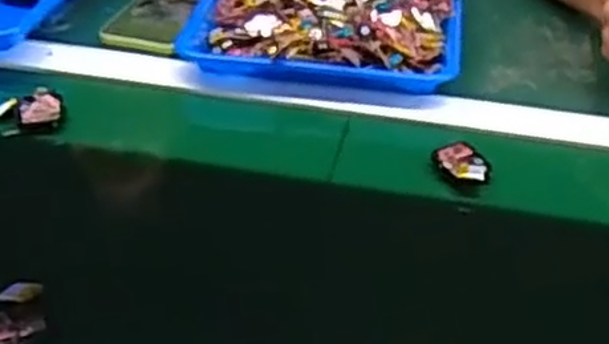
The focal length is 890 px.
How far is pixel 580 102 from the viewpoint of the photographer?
0.793 metres

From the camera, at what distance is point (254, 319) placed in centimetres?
139.0

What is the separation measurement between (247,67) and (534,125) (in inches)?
9.82

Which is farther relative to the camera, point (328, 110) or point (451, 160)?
point (328, 110)

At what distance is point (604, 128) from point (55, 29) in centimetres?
49.7

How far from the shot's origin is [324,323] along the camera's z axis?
138.5 cm

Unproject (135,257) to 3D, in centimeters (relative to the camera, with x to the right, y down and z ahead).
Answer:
(-26.2, 13.4, 141.2)

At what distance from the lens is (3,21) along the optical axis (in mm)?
826

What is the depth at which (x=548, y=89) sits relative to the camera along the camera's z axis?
77.9 cm

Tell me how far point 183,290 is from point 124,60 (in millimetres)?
675

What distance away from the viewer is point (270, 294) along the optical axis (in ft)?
4.458

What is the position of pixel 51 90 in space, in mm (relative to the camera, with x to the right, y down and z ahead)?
(-205, -65, 746)

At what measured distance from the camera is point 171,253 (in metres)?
1.371

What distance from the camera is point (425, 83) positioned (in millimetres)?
753

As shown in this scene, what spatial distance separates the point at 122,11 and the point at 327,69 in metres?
0.231

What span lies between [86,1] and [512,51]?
406 millimetres

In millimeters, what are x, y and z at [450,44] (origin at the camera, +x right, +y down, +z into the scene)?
(128, -111, 773)

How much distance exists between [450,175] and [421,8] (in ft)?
0.664

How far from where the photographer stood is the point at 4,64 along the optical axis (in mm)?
783
